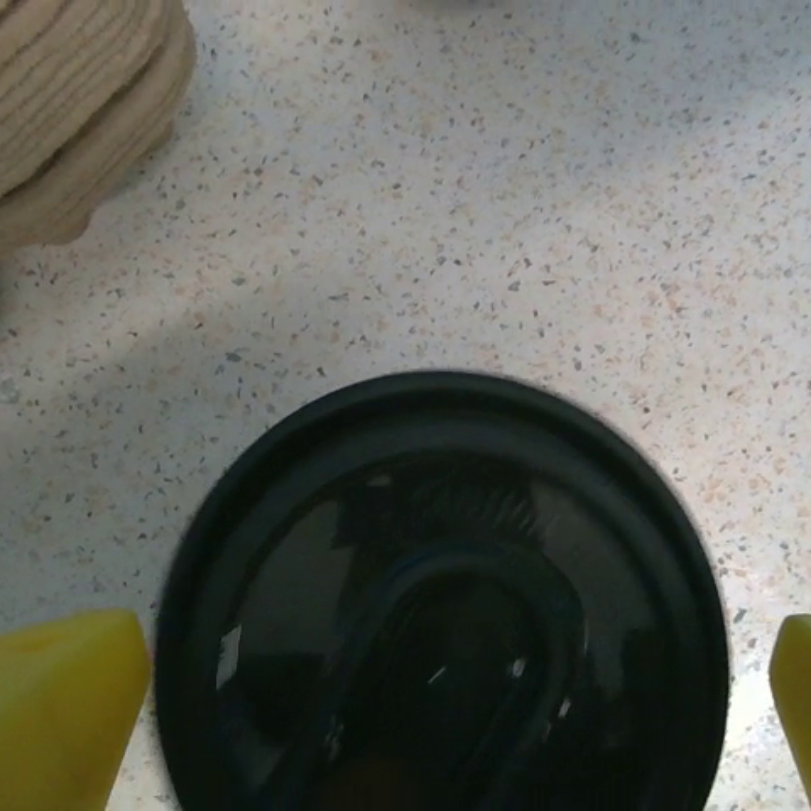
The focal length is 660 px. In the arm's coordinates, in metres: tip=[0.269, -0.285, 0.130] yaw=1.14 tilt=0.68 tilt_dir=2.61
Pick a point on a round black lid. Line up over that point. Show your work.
Round black lid: at (440, 575)
Spot straight below the gripper: (456, 646)
Error right in the image ≈ -0.002 m
Error up in the image ≈ 0.010 m
Image right, in the arm's axes = (cos(yaw), sin(yaw)) = (cos(1.14), sin(1.14)) = (0.418, 0.909)
Image up, in the arm's axes = (-sin(yaw), cos(yaw)) = (-0.909, 0.418)
Move = error right × image right + error up × image up = -0.002 × (0.418, 0.909) + 0.010 × (-0.909, 0.418) = (-0.010, 0.002) m
Goal = tip + move = (0.269, -0.285) + (-0.010, 0.002) = (0.259, -0.283) m
Distance to move = √((-0.010)² + 0.002²) = 0.010 m
Lined up before the move (within 0.02 m)? 0.010 < 0.02, so yes
